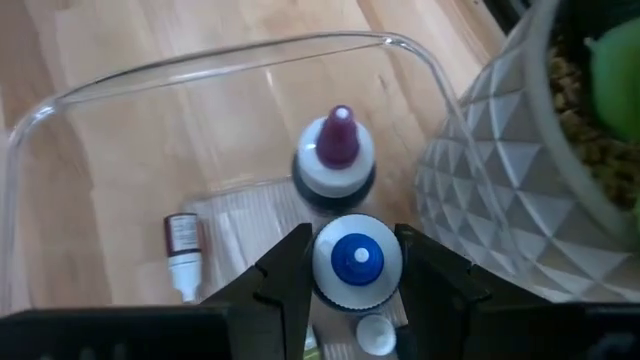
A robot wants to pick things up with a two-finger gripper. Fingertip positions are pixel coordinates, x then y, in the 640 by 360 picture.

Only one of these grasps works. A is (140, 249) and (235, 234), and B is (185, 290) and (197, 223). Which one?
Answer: A

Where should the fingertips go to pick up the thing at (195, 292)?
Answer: [[158, 265], [223, 247]]

